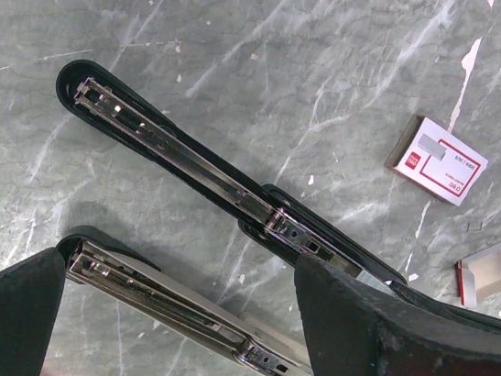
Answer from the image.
For a 8 centimeters opening, is the small red-and-white box located at <430, 156> narrow enough? Yes or no?
Yes.
How far off is the small red-and-white box located at <430, 156> from whoever took this picture?
About 26.8 centimeters.
